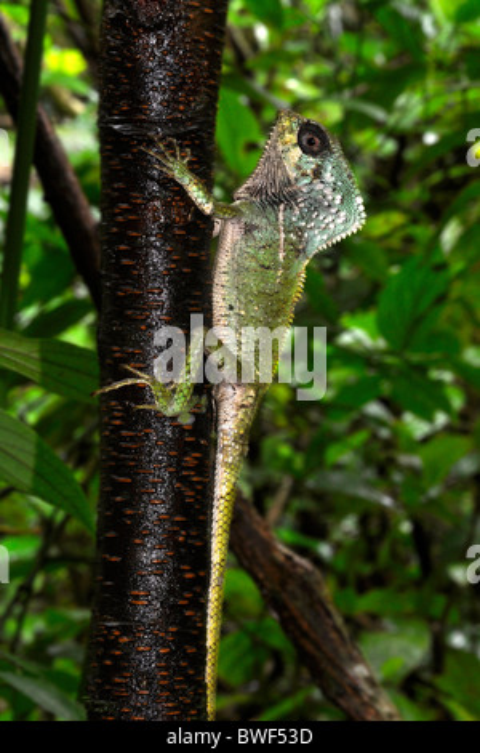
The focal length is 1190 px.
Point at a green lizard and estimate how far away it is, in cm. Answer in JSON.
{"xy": [256, 298], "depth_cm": 36.9}
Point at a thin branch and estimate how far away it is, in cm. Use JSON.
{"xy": [309, 619], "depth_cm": 48.6}
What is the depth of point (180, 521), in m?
0.312
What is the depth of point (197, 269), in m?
0.317
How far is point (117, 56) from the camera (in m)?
0.312
